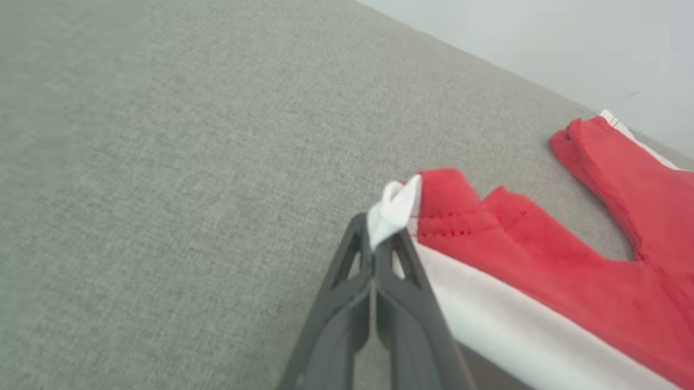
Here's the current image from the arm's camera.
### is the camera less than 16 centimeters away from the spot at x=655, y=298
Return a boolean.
false

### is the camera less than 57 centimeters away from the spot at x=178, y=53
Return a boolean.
true

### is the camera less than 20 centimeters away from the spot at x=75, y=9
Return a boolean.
false

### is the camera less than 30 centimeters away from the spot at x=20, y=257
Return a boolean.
true

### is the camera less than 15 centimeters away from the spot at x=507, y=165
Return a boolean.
false

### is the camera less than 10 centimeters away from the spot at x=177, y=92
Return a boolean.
false

